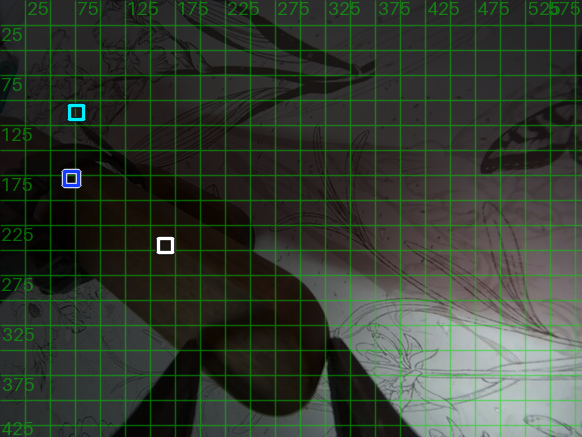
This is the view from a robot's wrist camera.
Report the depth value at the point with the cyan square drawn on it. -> The depth is 9.1 in.
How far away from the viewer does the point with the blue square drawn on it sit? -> Maybe 4.3 in.
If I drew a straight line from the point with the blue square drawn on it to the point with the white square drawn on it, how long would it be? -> I get 2.7 in.
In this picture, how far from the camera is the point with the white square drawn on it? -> I'd estimate 3.6 in.
